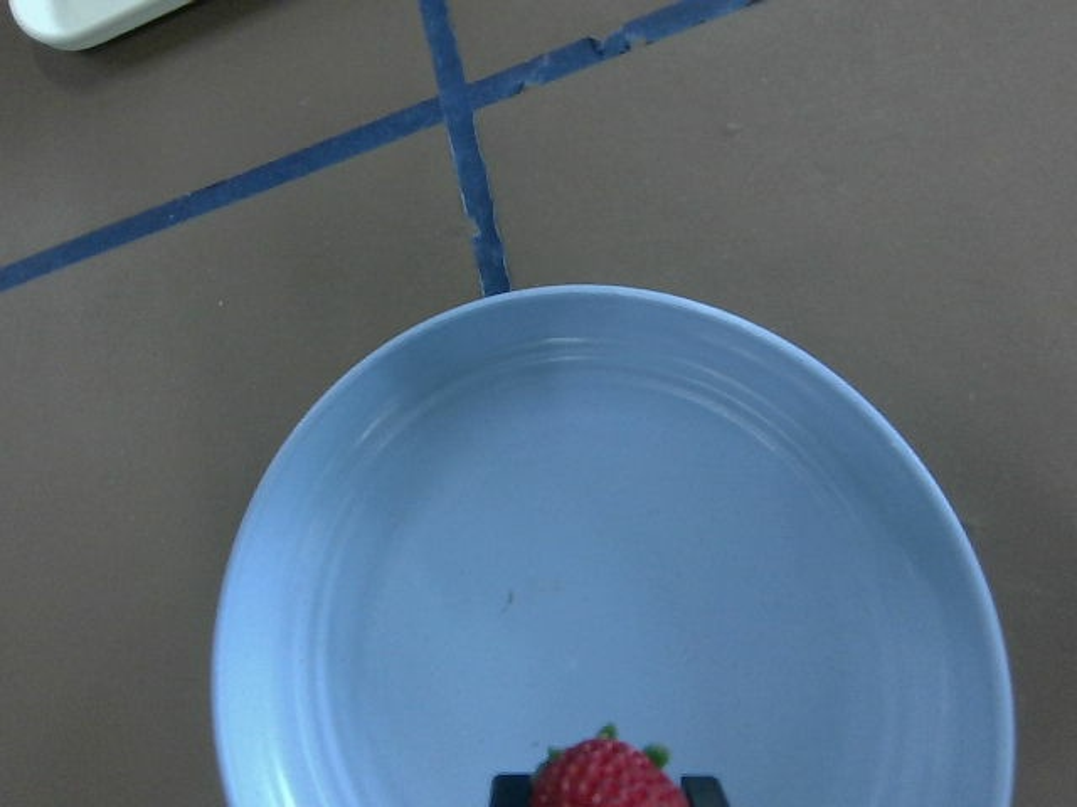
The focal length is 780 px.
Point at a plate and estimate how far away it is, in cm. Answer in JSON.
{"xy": [581, 508], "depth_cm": 21.9}
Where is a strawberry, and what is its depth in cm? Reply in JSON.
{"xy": [599, 772], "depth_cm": 14.0}
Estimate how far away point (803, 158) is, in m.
0.220
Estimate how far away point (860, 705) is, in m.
0.193
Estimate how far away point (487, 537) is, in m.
0.226
